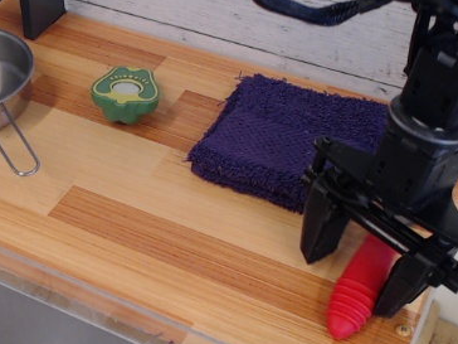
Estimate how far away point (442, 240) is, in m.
0.380
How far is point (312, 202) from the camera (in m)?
0.415
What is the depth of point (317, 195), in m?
0.411
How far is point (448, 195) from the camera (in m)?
0.392
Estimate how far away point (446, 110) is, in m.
0.341
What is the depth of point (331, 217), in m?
0.415
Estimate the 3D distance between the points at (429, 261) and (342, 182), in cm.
6.3
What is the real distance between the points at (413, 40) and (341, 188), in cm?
9.4
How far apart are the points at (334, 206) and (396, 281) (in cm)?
5.1
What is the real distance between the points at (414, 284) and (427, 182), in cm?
5.2
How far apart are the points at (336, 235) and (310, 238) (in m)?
0.019
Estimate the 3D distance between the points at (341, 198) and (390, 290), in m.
0.054
